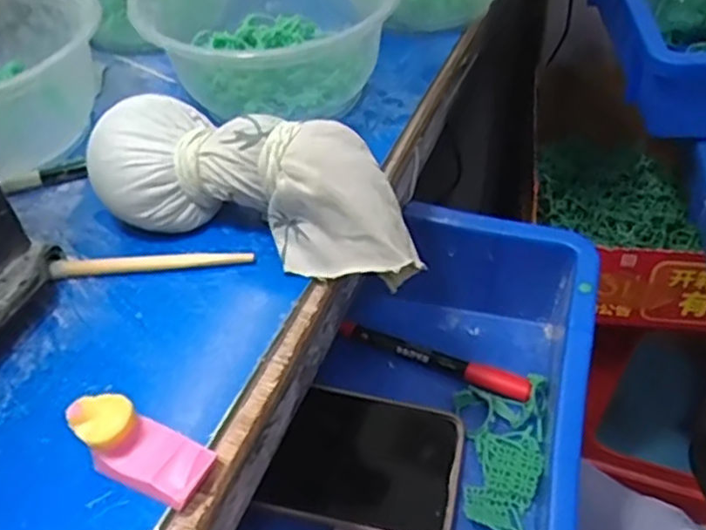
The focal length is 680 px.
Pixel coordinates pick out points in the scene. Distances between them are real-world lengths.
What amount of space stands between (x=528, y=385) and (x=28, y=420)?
264 millimetres

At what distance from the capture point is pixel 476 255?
0.409 meters

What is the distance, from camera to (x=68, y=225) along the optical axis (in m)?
0.322

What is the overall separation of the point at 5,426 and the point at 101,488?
0.161ft

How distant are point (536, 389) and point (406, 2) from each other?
24.6cm

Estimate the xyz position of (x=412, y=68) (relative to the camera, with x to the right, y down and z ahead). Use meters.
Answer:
(0.035, -0.114, 0.398)

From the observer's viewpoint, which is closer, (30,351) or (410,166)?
(30,351)

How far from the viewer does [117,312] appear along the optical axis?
0.281 meters

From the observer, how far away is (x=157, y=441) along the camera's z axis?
9.11 inches

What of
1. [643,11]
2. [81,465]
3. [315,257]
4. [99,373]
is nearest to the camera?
[81,465]

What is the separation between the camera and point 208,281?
0.947 feet

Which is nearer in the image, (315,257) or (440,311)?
(315,257)

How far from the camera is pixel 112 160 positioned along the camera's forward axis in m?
0.287

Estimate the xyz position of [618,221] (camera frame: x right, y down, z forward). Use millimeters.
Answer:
(261, -42, 660)

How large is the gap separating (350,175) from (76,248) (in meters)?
0.131

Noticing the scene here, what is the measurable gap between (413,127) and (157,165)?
14.4 cm

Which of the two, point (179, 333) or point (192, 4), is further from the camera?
point (192, 4)

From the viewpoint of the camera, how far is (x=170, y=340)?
268mm

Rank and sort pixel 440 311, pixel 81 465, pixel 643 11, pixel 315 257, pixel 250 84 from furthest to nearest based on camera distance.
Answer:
pixel 643 11 > pixel 440 311 > pixel 250 84 > pixel 315 257 > pixel 81 465

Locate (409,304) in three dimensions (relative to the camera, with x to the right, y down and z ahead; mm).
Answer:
(37, 26, 445)

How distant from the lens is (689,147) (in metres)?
0.532

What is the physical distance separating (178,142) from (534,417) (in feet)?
0.803

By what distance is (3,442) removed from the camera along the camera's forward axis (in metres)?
0.242
